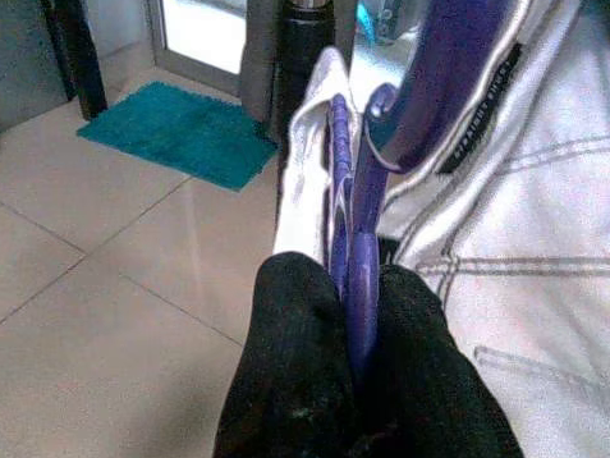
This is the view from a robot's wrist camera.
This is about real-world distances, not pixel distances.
How far is pixel x=359, y=440 to pixel x=473, y=392?
about 0.015 metres

How far is pixel x=87, y=247 to pixel x=12, y=311?
about 0.184 metres

How far is pixel x=329, y=342 to pixel x=119, y=252?
about 1.046 metres

Depth order question: does pixel x=119, y=252 come after pixel x=359, y=440 going away from the camera? Yes or no?
yes

Which has the larger depth value, pixel x=473, y=392 or pixel x=192, y=323?
pixel x=192, y=323

How much more remote from the camera is pixel x=12, y=311 than pixel x=329, y=342?
about 0.863 metres

Guess how far pixel x=87, y=247 is from the lens.
about 1.041 metres

